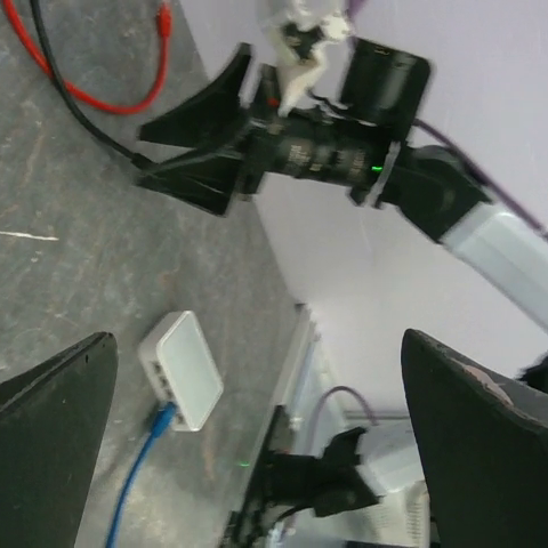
Centering the tool tip on the white plastic network switch calls for a sideways translation of 7.8cm to the left.
The forward distance from the fingertips along the approach axis to the white plastic network switch is 15.4cm.
